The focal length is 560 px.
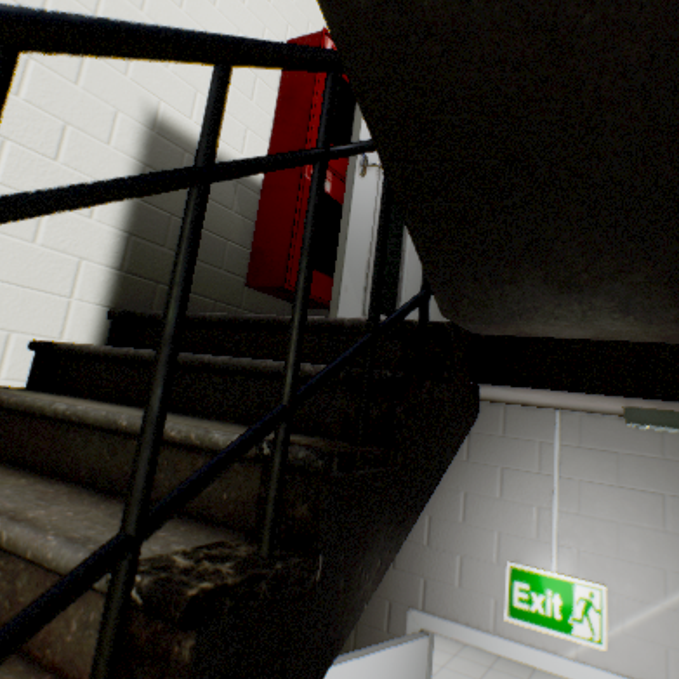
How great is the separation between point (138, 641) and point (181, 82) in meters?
2.46

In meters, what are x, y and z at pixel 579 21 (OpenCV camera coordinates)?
(0.38, -0.50, 0.81)

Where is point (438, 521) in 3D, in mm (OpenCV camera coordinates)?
(572, 1017, 3396)

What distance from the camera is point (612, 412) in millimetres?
2652

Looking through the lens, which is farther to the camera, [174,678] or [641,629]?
[641,629]

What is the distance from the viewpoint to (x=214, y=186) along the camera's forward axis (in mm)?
2826

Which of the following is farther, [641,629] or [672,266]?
[641,629]

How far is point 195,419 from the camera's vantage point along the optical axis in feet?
4.90

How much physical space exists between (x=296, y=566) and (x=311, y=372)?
0.54 metres

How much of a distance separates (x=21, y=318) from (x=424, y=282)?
149cm

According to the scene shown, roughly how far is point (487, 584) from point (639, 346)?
6.89ft

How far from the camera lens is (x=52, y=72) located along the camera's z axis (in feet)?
6.65

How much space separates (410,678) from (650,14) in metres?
3.27

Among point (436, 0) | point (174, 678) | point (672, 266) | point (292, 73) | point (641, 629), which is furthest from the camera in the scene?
point (292, 73)

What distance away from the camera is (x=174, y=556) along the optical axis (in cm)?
93

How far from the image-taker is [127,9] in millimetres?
2274

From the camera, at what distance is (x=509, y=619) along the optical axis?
3113 millimetres

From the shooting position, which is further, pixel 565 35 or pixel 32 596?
pixel 32 596

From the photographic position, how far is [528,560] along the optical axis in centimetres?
313

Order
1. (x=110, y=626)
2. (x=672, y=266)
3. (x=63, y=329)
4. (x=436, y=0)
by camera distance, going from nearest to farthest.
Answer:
(x=110, y=626) → (x=436, y=0) → (x=672, y=266) → (x=63, y=329)

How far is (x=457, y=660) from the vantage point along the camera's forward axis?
332 inches

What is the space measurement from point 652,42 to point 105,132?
6.92ft

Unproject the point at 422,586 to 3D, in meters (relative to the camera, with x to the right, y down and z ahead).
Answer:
(0.47, 1.36, 3.39)
